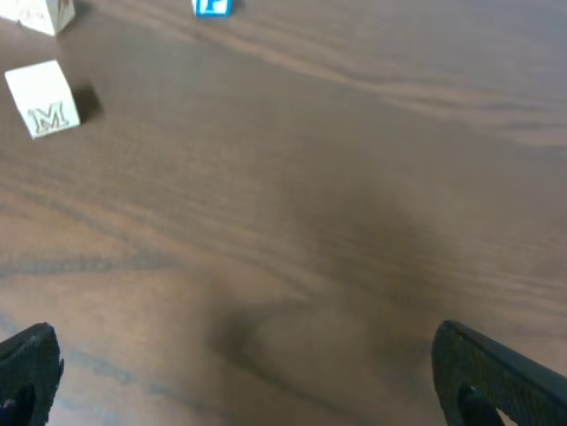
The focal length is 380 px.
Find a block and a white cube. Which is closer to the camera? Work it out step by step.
Block: pixel (39, 18), depth ≈ 27.2 cm
White cube: pixel (43, 95), depth ≈ 22.3 cm
Depths: 22.3 < 27.2
Closer: white cube
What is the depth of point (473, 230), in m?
0.26
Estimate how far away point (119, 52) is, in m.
0.29
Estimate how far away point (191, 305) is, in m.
0.21
